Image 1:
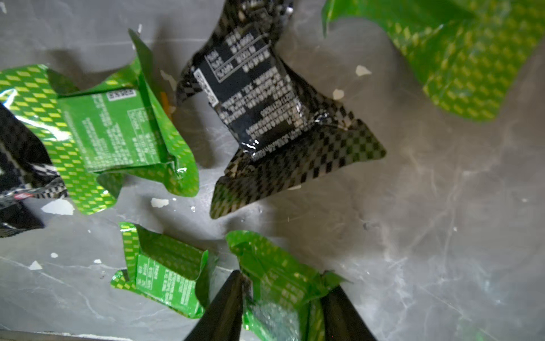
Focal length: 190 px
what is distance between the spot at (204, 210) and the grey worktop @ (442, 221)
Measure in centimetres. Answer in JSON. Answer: {"result_cm": 13.0}
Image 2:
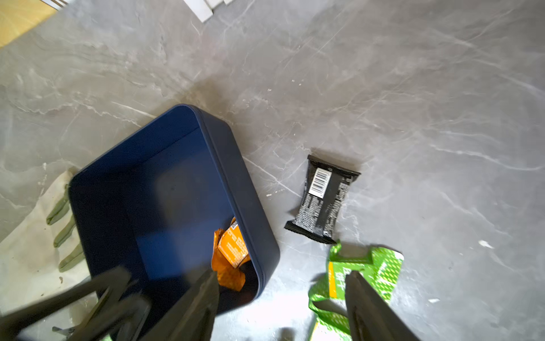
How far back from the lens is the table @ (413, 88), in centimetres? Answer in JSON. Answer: {"result_cm": 19.2}
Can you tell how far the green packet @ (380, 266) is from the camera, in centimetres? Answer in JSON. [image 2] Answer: {"result_cm": 19.0}
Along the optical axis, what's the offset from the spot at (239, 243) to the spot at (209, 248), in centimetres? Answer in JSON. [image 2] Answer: {"result_cm": 3.2}
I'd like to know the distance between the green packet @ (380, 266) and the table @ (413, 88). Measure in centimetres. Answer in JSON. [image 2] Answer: {"result_cm": 16.8}
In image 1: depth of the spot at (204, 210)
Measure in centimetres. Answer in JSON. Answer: {"result_cm": 11.5}
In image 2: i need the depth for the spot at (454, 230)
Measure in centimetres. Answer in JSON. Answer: {"result_cm": 18.1}
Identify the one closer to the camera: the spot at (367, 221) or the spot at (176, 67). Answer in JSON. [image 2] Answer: {"result": "spot at (367, 221)"}
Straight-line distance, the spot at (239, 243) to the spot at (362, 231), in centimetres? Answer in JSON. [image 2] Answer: {"result_cm": 12.9}
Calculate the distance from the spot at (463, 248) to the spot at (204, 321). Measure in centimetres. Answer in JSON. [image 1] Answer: {"result_cm": 13.0}
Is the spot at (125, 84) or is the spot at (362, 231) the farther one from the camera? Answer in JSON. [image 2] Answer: {"result": "spot at (125, 84)"}
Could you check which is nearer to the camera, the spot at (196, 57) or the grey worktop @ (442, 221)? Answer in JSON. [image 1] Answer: {"result": "spot at (196, 57)"}
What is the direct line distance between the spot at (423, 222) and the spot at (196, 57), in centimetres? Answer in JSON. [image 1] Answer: {"result_cm": 12.9}
